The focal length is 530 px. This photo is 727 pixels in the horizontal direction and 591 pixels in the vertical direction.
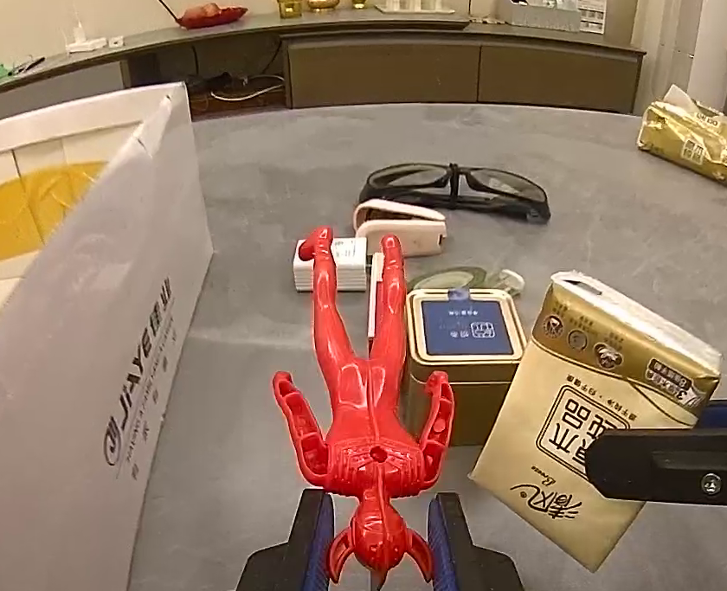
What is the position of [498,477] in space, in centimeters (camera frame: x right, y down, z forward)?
(4.3, 5.7, 15.9)

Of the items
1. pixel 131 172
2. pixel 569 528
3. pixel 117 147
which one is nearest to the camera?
pixel 569 528

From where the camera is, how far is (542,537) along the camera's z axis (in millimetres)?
183

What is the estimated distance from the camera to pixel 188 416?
237 millimetres

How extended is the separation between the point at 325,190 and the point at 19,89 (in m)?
1.500

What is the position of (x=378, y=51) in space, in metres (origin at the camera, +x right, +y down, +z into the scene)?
(0.040, -0.719, 1.446)

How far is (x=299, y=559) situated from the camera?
88 mm

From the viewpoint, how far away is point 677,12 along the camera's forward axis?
1.383 m

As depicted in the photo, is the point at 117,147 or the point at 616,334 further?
the point at 117,147

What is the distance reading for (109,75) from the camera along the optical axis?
1379 millimetres

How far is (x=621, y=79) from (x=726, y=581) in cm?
178.9

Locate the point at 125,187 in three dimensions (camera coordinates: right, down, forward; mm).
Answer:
(-95, -46, 196)

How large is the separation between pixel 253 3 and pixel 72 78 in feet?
2.144

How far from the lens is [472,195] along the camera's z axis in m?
0.392

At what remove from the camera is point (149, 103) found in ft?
0.928

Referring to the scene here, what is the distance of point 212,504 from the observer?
0.199m

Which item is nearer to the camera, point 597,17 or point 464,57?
point 464,57

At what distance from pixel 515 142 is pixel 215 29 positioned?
1.280 metres

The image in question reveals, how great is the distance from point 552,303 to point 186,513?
0.161 m

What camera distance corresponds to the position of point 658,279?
0.325 meters

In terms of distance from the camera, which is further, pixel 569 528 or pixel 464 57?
pixel 464 57

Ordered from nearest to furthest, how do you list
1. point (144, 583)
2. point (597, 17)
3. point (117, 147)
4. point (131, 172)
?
point (144, 583), point (131, 172), point (117, 147), point (597, 17)

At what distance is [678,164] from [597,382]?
0.502 meters
